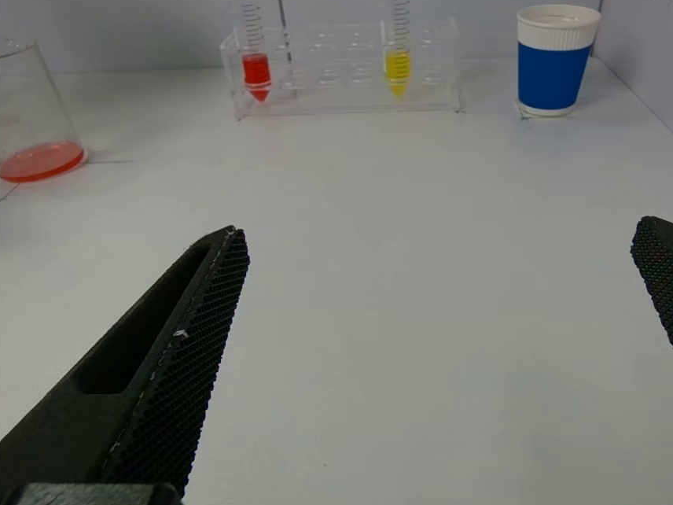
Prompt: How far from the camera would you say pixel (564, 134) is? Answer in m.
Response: Approximately 0.464 m.

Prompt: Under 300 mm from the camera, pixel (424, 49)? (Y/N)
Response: N.

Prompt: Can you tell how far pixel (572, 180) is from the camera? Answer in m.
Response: Approximately 0.399 m.

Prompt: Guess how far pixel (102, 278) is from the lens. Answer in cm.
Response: Approximately 36.2 cm.

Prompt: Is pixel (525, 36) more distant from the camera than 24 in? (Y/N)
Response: N.

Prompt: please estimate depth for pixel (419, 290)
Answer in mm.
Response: Approximately 316 mm.

